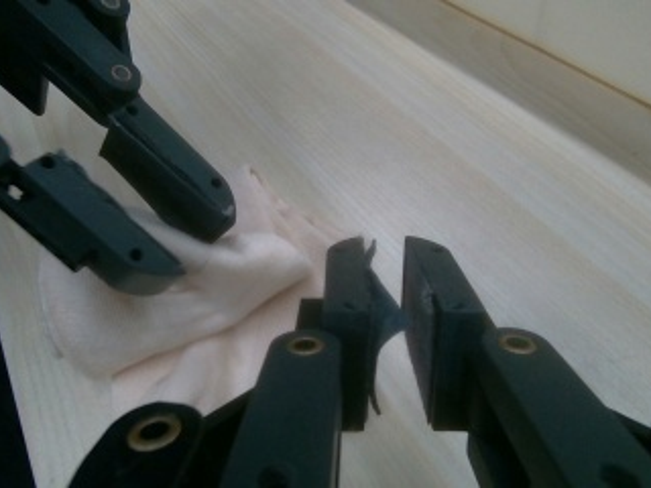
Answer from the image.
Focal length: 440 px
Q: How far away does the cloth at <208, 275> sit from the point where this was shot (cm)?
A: Looks like 14.1 centimetres.
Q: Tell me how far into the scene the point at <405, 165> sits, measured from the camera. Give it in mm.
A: Roughly 179 millimetres from the viewpoint.
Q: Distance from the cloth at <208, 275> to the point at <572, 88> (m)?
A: Roughly 0.162 metres in a straight line.
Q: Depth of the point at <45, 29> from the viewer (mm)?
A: It's about 117 millimetres away.
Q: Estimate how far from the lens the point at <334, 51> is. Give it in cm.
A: 22.2 centimetres.
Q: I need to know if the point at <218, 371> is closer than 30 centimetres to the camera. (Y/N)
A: Y.
